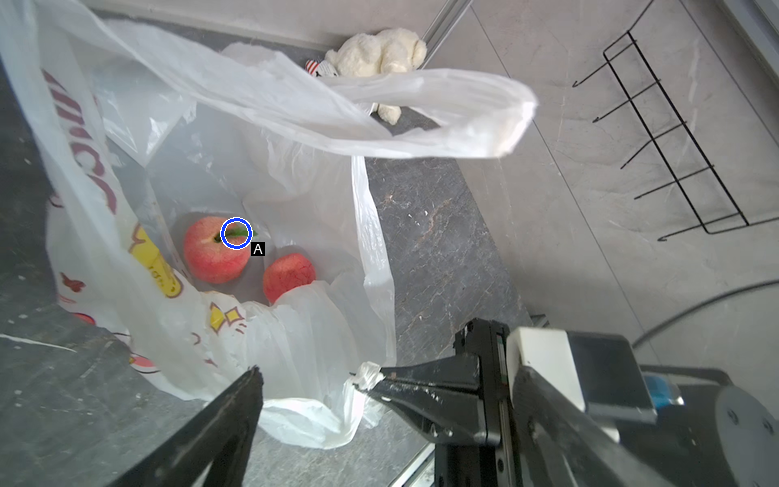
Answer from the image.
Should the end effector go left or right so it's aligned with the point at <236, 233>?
left
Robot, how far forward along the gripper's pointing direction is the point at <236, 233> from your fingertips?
roughly 0.20 metres
